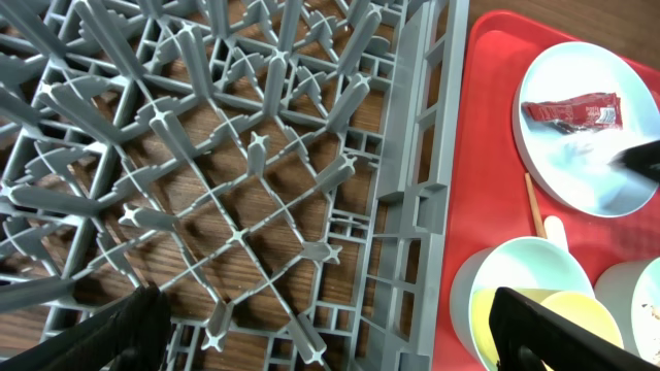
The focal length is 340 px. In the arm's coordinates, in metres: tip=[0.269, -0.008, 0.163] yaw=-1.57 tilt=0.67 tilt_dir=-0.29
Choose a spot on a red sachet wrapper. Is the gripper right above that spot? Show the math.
Red sachet wrapper: pixel (590, 111)
Where the gripper would land: (281, 269)
Gap right in the picture: about 0.309 m
Gap up in the picture: about 0.156 m
Picture right, in the arm's axes = (cos(yaw), sin(yaw)) = (cos(-1.57), sin(-1.57)) = (0.001, -1.000)
Picture up, in the arm's axes = (-sin(yaw), cos(yaw)) = (1.000, 0.001)
Move = gap right * picture right + gap up * picture up = 0.309 * (0.001, -1.000) + 0.156 * (1.000, 0.001) = (0.156, -0.309) m
Target = tip + move = (0.269, -0.008) + (0.156, -0.309) = (0.425, -0.317) m
Distance to move = sqrt(0.156^2 + (-0.309)^2) = 0.346 m
Lined up (within 0.02 m)? 0.346 >= 0.02, so no
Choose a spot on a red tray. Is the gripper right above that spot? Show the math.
Red tray: pixel (509, 39)
Where the gripper would land: (281, 269)
Gap right in the picture: about 0.234 m
Gap up in the picture: about 0.236 m
Picture right, in the arm's axes = (cos(yaw), sin(yaw)) = (cos(-1.57), sin(-1.57)) = (0.001, -1.000)
Picture up, in the arm's axes = (-sin(yaw), cos(yaw)) = (1.000, 0.001)
Move = gap right * picture right + gap up * picture up = 0.234 * (0.001, -1.000) + 0.236 * (1.000, 0.001) = (0.236, -0.234) m
Target = tip + move = (0.269, -0.008) + (0.236, -0.234) = (0.505, -0.242) m
Distance to move = sqrt(0.236^2 + (-0.234)^2) = 0.332 m
Lined up (within 0.02 m)? 0.332 >= 0.02, so no
